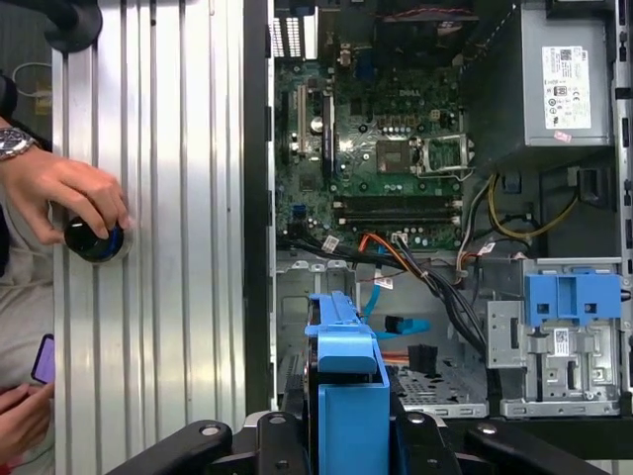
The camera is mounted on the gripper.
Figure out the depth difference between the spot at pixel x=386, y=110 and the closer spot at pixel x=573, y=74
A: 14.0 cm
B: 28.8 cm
A: 14.0 cm
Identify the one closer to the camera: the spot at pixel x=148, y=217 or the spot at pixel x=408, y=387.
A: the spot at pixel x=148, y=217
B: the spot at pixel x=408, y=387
B: the spot at pixel x=408, y=387
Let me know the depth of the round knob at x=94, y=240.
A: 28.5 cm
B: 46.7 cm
B: 46.7 cm
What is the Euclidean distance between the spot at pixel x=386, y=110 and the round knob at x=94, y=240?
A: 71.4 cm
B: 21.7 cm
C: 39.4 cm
C: 39.4 cm
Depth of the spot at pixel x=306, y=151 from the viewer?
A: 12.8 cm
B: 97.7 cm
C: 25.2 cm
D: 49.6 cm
D: 49.6 cm
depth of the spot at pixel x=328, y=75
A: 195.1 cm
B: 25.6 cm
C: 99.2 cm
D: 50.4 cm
D: 50.4 cm
